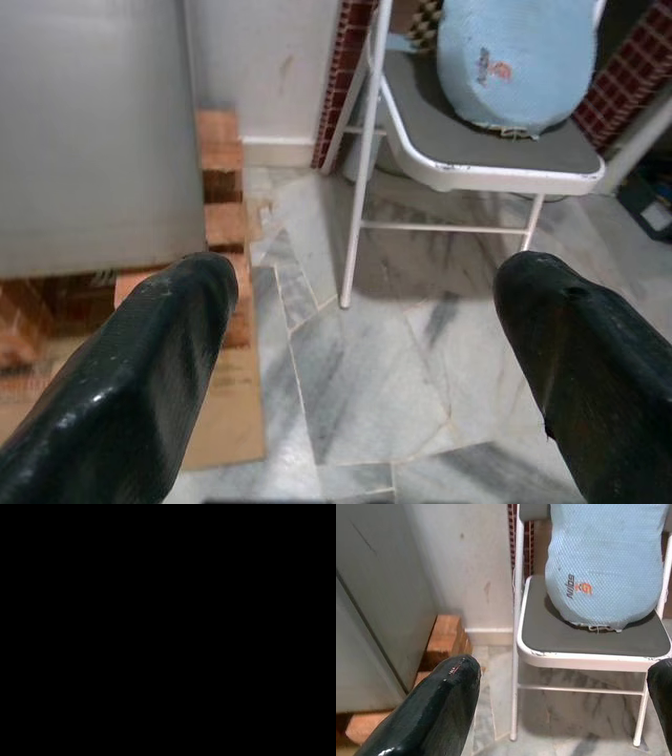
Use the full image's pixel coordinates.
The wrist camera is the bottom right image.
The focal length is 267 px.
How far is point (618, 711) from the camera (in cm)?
95.7
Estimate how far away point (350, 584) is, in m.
0.499
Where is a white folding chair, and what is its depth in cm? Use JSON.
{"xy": [589, 640], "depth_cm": 62.2}
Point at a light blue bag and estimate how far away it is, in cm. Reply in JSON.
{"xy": [606, 561], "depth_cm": 62.4}
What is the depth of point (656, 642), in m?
0.632
